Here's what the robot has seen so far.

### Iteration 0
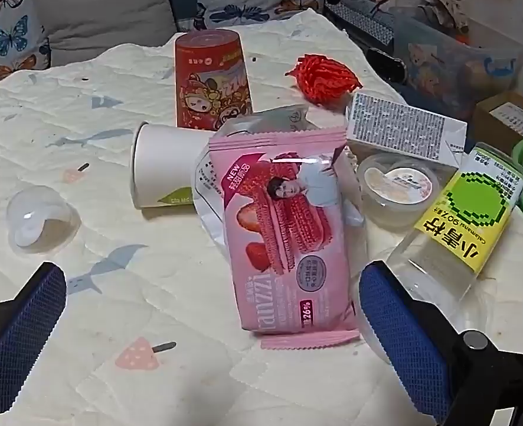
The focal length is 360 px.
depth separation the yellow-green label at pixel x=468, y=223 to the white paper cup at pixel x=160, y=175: 5.5 centimeters

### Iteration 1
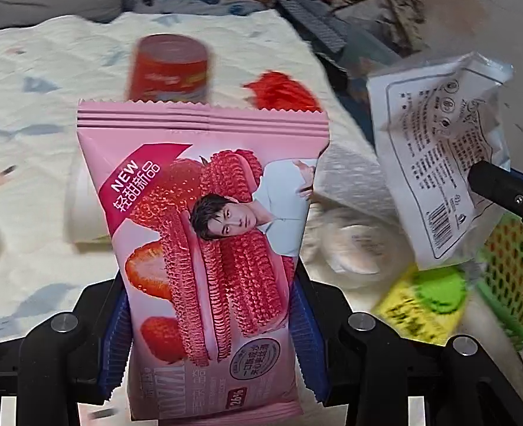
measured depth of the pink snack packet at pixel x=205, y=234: 9.3 centimeters
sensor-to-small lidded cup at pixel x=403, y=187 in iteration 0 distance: 26.7 centimeters

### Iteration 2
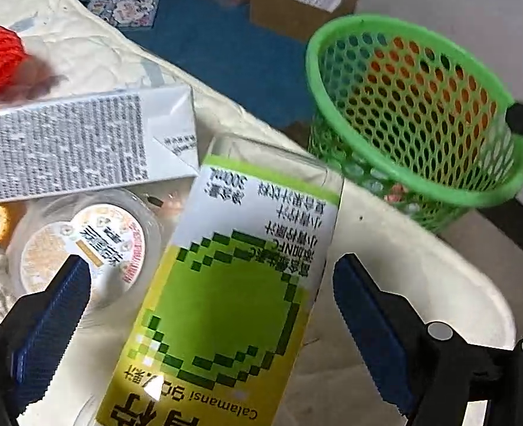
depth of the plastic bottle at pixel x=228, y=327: 10.4 centimeters
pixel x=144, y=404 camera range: 9.3 centimeters
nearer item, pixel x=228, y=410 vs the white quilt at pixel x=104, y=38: pixel x=228, y=410

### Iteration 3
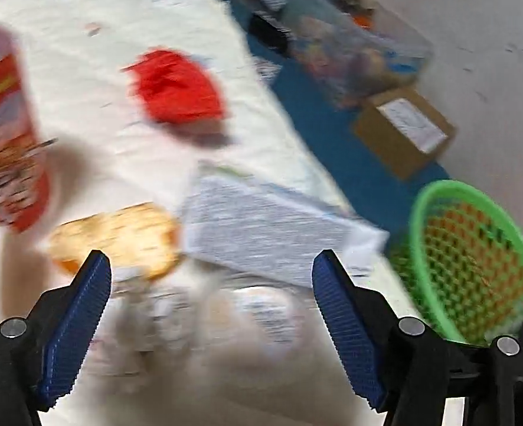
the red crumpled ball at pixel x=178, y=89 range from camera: 25.8 centimeters

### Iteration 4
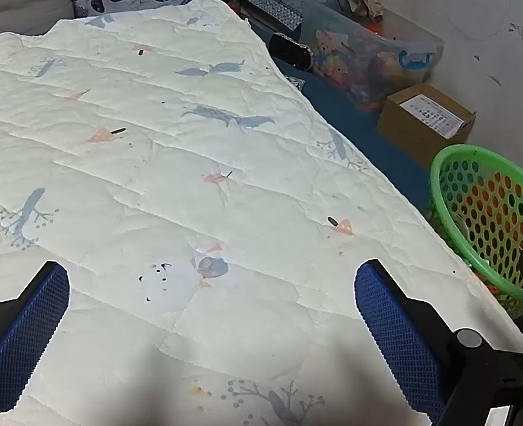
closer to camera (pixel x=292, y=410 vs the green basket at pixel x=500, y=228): pixel x=292, y=410
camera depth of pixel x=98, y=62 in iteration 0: 54.4 centimeters
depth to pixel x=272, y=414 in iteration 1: 11.3 centimeters
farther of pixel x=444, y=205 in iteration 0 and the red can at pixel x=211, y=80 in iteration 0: the red can at pixel x=211, y=80 in iteration 0
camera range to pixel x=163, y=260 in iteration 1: 9.1 centimeters
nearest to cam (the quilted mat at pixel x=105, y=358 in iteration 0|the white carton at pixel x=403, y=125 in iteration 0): the quilted mat
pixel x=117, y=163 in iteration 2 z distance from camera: 14.3 centimeters
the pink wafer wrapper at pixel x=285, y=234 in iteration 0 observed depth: 19.7 centimeters
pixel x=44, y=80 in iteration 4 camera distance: 35.9 centimeters
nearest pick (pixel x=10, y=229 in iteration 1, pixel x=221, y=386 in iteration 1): pixel x=221, y=386 in iteration 1
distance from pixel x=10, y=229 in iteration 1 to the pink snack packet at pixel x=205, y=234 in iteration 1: 21.6 centimeters
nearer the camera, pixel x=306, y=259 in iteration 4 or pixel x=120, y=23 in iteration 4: pixel x=306, y=259 in iteration 4
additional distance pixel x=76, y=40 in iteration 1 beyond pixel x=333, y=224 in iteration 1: 15.3 centimeters
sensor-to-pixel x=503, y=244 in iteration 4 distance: 51.5 centimeters
